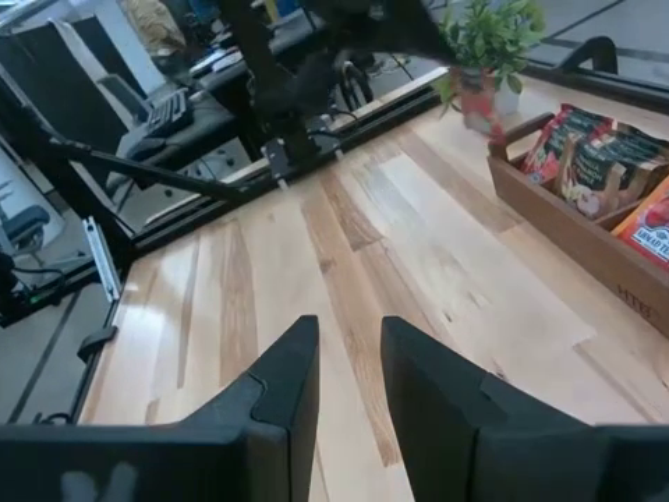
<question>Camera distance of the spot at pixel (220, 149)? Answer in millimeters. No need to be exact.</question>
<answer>1138 millimetres</answer>
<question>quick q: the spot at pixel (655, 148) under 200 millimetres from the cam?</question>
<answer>No</answer>
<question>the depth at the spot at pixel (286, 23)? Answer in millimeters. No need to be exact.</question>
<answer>1272 millimetres</answer>
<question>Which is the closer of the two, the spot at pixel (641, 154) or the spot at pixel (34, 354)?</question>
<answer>The spot at pixel (641, 154)</answer>
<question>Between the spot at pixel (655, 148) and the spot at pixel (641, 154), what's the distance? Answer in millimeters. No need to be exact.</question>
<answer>9 millimetres</answer>
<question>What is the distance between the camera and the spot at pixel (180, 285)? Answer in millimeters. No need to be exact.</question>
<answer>644 millimetres</answer>
